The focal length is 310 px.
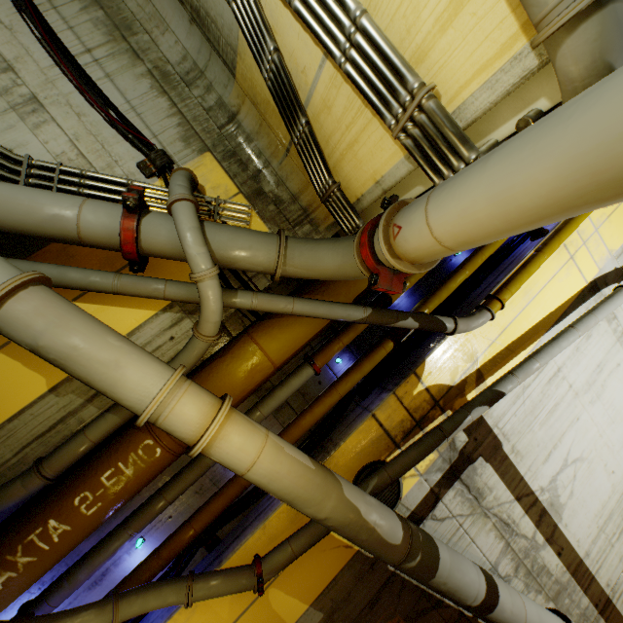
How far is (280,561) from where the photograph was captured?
3738mm

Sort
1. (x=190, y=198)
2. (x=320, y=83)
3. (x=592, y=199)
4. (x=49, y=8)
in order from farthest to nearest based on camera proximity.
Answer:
1. (x=49, y=8)
2. (x=190, y=198)
3. (x=320, y=83)
4. (x=592, y=199)

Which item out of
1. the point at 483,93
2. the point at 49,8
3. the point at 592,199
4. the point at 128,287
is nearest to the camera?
the point at 592,199

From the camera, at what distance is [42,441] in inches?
136

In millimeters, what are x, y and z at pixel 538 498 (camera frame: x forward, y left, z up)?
(5469, -3990, -3290)

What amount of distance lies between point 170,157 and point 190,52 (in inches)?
54.5

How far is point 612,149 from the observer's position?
3.81 ft

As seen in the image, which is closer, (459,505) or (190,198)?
(190,198)

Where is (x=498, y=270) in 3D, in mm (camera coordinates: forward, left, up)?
(5898, -3548, 783)

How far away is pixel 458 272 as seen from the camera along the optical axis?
208 inches

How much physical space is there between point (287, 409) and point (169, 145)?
156 inches

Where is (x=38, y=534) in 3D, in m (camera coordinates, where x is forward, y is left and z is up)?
(3.20, 2.81, -2.30)

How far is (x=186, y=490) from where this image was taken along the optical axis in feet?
12.9

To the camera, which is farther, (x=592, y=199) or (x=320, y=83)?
(x=320, y=83)

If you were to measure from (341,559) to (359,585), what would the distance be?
1.65ft

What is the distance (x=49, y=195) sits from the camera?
302cm

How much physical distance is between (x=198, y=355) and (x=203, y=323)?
459 mm

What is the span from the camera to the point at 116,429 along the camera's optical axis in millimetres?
3510

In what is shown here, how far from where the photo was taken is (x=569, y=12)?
1205mm

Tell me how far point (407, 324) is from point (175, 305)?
3.13 meters

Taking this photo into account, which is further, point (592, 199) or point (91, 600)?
point (91, 600)

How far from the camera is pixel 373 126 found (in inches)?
106

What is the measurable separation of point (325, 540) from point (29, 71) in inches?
273
